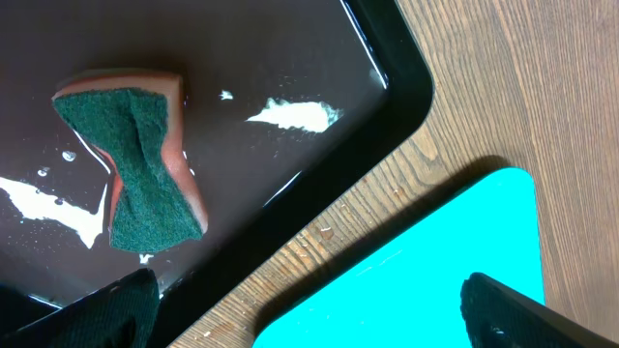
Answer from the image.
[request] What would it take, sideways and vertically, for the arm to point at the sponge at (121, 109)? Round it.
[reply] Left: 8 cm; up: 4 cm
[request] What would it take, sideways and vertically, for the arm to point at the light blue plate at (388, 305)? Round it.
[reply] Right: 8 cm; down: 19 cm
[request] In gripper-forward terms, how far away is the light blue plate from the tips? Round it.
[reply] 16 cm
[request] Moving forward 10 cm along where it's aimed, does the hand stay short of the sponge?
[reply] No
